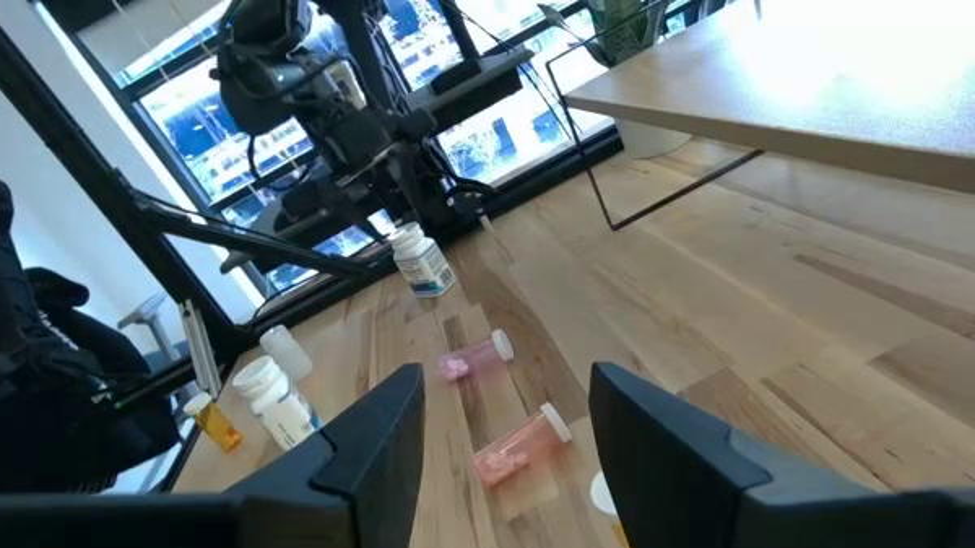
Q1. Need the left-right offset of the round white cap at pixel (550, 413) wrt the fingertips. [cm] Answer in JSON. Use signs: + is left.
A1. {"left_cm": -4.2}

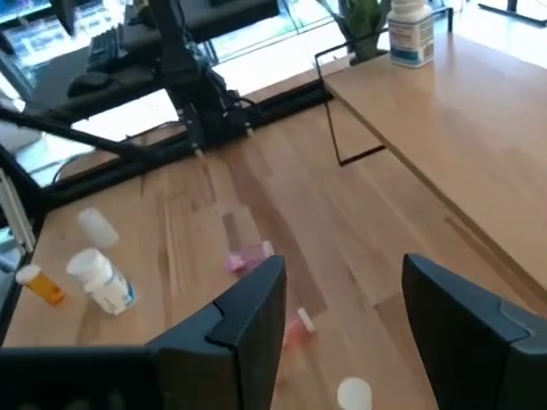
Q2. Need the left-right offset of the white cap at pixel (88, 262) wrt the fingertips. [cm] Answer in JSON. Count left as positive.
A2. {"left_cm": 27.4}

